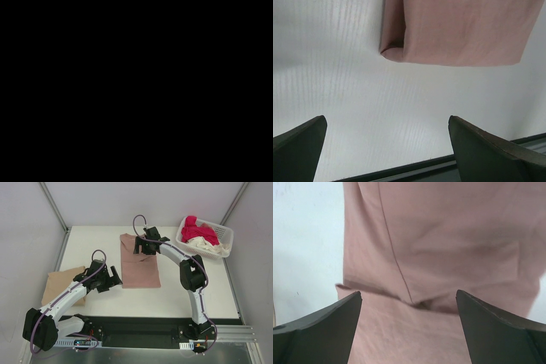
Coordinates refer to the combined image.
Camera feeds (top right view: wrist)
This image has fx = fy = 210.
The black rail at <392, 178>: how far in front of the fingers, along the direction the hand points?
2.5cm ahead.
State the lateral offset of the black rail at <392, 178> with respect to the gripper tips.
Looks like 0.9cm right.
